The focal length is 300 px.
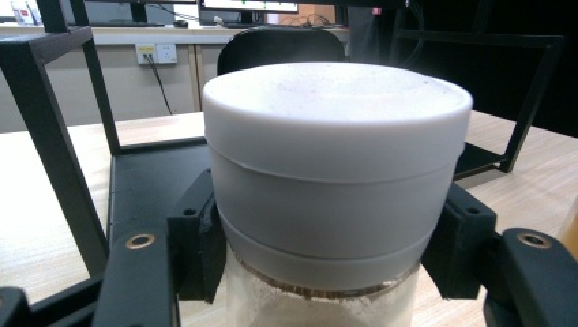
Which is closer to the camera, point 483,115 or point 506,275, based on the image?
point 506,275

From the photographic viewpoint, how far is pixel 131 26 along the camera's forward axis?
1396 millimetres

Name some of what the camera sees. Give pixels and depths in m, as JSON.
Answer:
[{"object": "jar", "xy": [334, 169], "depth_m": 0.054}]

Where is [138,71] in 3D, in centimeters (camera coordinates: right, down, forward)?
(-69.2, -42.7, 135.8)

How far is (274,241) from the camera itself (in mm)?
65

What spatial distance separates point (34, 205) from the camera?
289 millimetres

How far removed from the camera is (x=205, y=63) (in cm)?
148.9

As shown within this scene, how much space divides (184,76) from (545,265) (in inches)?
62.39

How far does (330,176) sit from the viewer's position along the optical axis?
5.5 cm

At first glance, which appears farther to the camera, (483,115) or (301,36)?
(301,36)

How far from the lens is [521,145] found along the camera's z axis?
0.372 meters

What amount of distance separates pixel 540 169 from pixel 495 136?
11.9cm

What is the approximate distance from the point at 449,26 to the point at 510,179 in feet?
4.151

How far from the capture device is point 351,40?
5.184 feet

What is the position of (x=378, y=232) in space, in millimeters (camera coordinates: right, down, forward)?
(19, 14, 62)

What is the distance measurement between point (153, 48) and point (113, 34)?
159 millimetres

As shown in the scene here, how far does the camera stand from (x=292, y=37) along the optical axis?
97.5 centimetres

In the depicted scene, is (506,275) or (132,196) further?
(132,196)
